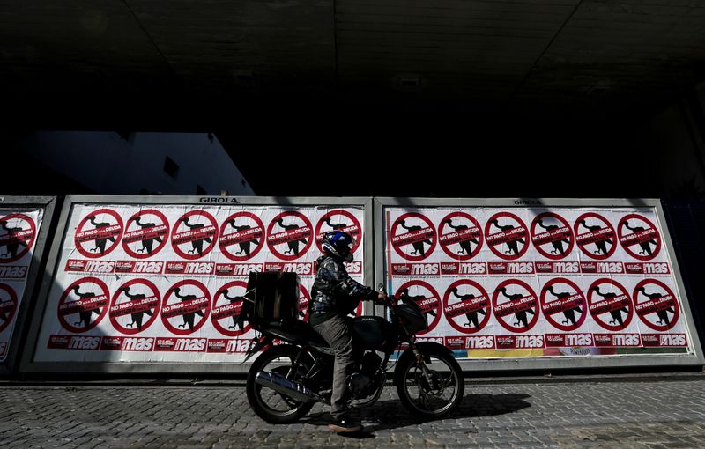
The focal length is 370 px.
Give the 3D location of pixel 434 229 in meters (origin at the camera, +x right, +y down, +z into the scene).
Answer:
(1.42, 0.08, 6.29)

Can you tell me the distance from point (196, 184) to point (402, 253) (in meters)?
19.4

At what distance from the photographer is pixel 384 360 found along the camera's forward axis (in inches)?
148

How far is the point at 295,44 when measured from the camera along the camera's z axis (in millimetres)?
7875

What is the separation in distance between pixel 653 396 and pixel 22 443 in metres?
6.53

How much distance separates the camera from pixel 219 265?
5980mm

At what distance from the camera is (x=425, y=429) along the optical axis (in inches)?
136

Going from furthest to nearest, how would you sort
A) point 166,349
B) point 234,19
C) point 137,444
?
point 234,19
point 166,349
point 137,444

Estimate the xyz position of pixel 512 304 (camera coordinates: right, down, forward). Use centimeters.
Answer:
(257, 128, 588)

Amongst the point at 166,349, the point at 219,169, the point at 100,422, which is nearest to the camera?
the point at 100,422

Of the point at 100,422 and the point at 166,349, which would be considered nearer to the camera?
the point at 100,422

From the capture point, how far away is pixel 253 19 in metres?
7.14

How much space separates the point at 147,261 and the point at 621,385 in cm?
729

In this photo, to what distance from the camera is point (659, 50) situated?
26.1 feet

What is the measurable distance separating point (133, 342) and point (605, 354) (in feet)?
23.7

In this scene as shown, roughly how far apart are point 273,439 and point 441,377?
178 cm

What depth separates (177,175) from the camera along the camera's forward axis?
790 inches

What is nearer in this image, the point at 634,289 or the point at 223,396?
the point at 223,396

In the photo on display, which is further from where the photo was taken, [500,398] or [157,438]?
[500,398]

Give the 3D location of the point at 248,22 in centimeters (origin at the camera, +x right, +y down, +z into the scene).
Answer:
(-204, -398, 721)

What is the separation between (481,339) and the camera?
224 inches

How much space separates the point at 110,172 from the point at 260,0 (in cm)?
1142

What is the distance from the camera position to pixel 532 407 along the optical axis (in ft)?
13.3
